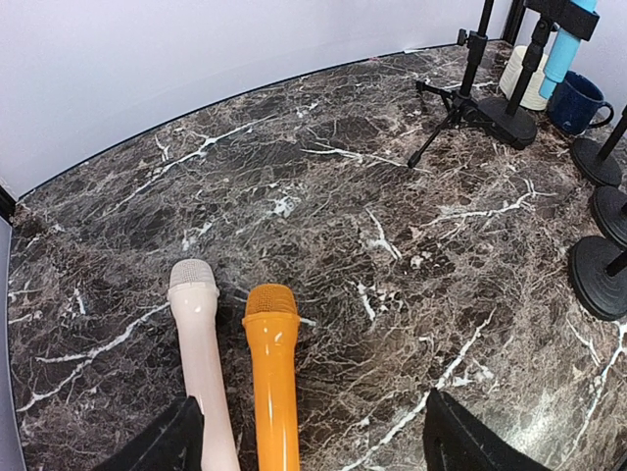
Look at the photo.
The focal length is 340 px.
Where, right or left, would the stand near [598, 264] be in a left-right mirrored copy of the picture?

left

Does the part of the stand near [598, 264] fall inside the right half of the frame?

yes

